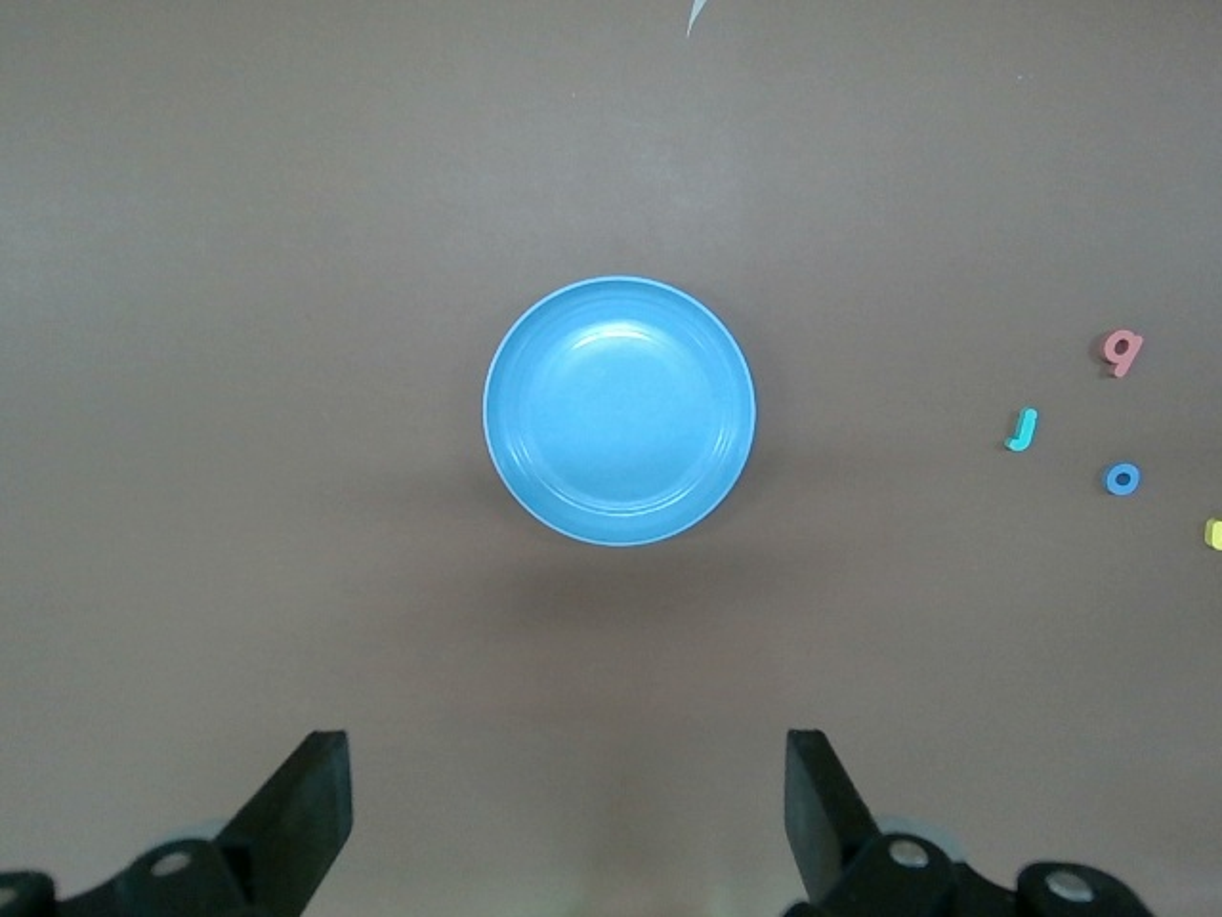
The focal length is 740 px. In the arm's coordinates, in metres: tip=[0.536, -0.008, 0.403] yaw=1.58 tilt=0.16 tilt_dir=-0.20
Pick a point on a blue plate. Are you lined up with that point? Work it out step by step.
Blue plate: at (617, 392)
Spot straight below the gripper: (620, 421)
Gap right in the image: about -0.002 m
Gap up in the image: about 0.022 m
Image right, in the arm's axes = (cos(yaw), sin(yaw)) = (cos(1.58), sin(1.58)) = (-0.009, 1.000)
Image up, in the arm's axes = (-sin(yaw), cos(yaw)) = (-1.000, -0.009)
Move = gap right * image right + gap up * image up = -0.002 * (-0.009, 1.000) + 0.022 * (-1.000, -0.009) = (-0.022, -0.002) m
Goal = tip + move = (0.536, -0.008) + (-0.022, -0.002) = (0.514, -0.010) m
Length of the move = sqrt((-0.022)^2 + (-0.002)^2) = 0.022 m
Lined up (within 0.02 m)? 0.022 >= 0.02, so no
